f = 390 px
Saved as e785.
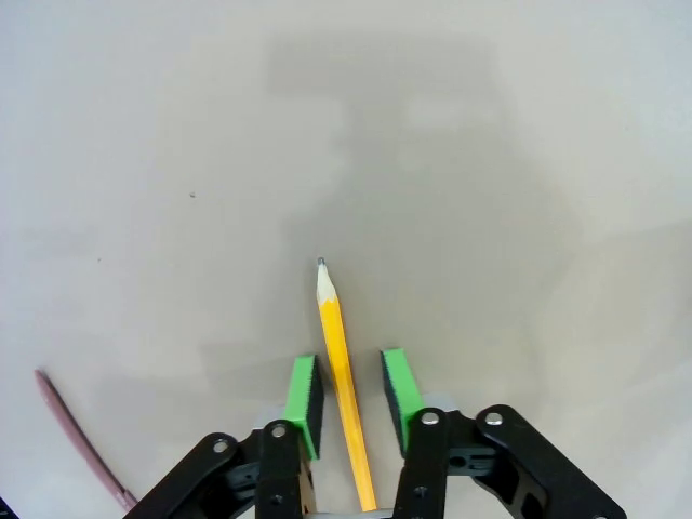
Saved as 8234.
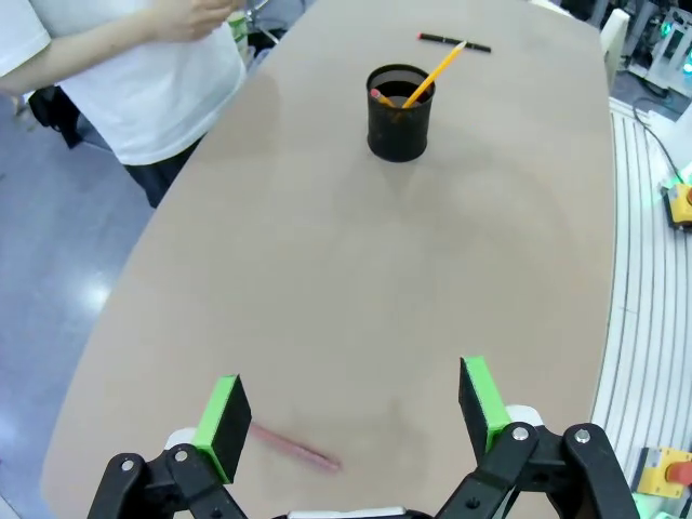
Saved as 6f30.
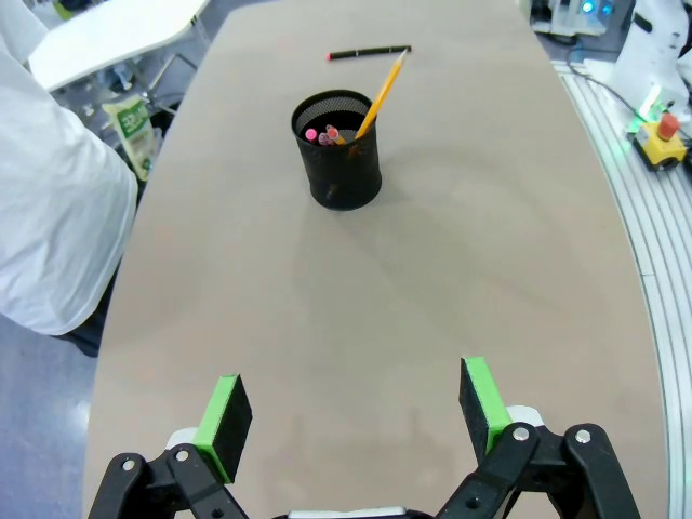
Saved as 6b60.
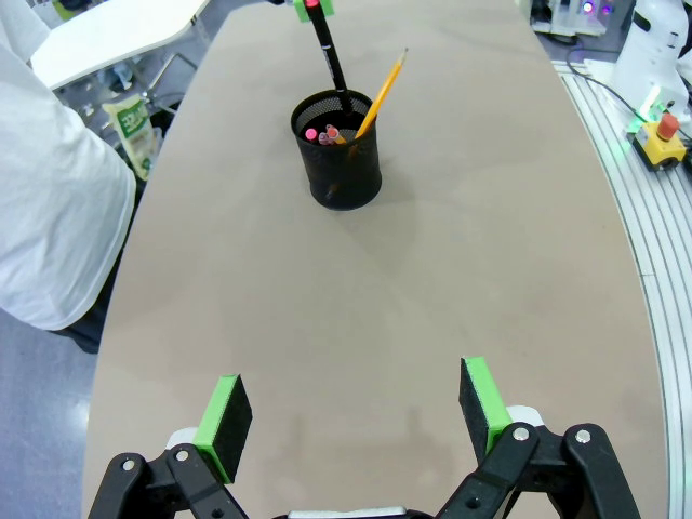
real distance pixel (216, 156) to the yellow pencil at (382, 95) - 26.0 cm
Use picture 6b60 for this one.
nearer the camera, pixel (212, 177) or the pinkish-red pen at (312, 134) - The pinkish-red pen at (312, 134)
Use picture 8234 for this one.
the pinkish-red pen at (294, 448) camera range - 37.0 cm
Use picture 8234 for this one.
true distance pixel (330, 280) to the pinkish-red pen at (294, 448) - 18.9 cm
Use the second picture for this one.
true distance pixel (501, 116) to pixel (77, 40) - 64.0 cm
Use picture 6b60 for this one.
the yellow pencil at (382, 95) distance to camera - 33.0 cm
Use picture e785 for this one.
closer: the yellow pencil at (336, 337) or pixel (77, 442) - The yellow pencil at (336, 337)
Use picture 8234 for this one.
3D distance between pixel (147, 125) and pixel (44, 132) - 235.8 cm
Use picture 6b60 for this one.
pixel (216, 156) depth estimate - 48.9 cm
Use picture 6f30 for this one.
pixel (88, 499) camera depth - 30.4 cm
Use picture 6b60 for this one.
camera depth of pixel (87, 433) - 33.9 cm
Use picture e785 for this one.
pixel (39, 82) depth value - 12.6 cm
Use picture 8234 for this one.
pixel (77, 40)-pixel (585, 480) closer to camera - Pixel (585, 480)
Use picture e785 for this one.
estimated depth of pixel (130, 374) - 16.9 cm
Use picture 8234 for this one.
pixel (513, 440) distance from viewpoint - 9.0 cm
